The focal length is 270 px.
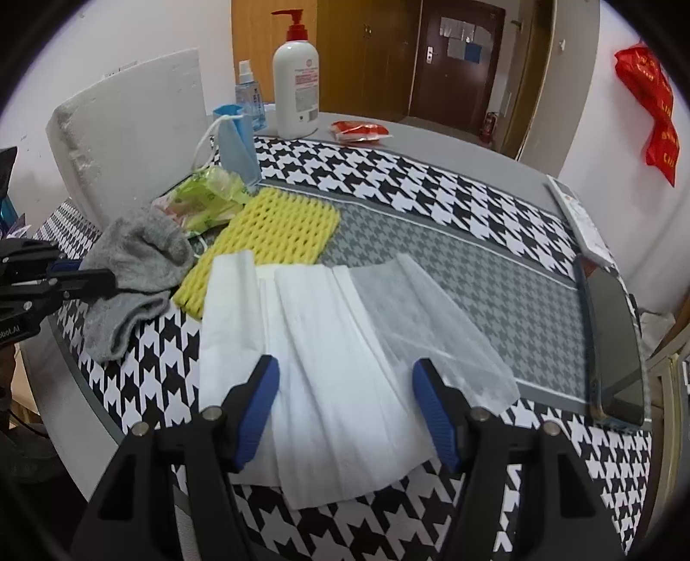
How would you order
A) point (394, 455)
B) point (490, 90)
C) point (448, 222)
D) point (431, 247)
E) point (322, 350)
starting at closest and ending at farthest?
point (394, 455) < point (322, 350) < point (431, 247) < point (448, 222) < point (490, 90)

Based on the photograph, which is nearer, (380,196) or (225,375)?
(225,375)

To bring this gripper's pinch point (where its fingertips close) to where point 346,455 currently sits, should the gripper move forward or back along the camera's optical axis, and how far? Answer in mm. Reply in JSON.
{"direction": "back", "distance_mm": 34}

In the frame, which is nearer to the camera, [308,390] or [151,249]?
[308,390]

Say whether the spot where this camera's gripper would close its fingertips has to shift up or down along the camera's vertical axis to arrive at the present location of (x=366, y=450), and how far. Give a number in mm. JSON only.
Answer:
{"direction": "down", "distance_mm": 30}

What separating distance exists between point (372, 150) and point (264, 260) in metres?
0.23

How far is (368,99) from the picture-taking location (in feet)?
5.68

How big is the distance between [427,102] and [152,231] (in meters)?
3.88

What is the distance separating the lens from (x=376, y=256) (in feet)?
0.58

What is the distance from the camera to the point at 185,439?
60 millimetres

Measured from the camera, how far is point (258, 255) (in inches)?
6.07

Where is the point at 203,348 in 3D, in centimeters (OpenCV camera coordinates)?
(-6.9, 2.6, 11.4)

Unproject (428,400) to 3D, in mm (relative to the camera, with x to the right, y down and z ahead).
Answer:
(32, 42, 94)

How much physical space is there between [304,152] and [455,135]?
10.771ft

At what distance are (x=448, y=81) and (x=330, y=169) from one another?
12.012ft

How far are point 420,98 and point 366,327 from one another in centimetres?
388.9

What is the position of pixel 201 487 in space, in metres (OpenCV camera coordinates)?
(-0.034, 0.046, 0.043)

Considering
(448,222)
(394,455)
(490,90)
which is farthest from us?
(490,90)

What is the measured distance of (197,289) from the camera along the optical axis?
0.14m

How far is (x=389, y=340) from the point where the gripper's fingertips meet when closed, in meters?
0.03

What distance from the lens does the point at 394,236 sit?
0.627 feet

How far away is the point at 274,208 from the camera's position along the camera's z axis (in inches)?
7.02

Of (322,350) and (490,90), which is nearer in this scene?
(322,350)

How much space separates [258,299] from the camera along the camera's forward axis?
0.13 metres

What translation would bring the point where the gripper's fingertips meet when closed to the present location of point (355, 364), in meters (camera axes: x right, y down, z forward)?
(0.004, -0.004, -0.009)

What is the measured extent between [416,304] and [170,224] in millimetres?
172

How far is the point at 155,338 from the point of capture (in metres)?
0.13
